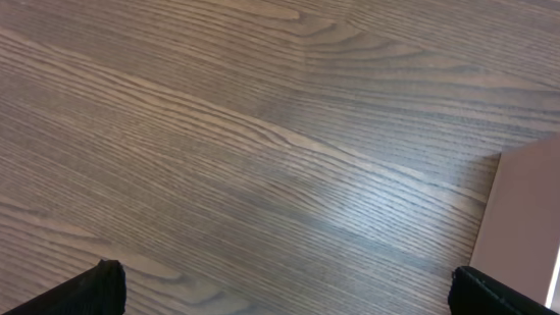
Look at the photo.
Operator: i need the depth for point (416,199)
Robot: 29.9 centimeters.
Operator: Is point (408,175) at less than 14 centimeters from the camera?
Robot: No.
Operator: Depth reading at point (34,303)?
Robot: 6.8 centimeters.
Operator: From the camera, how far is point (516,84)?
Robot: 31.0 centimeters.
Operator: Say whether point (543,141) is located less than 58 centimeters from the camera that shot this.
Robot: Yes.
Operator: is the camera less than 14 centimeters away from point (13,284)
Robot: No.
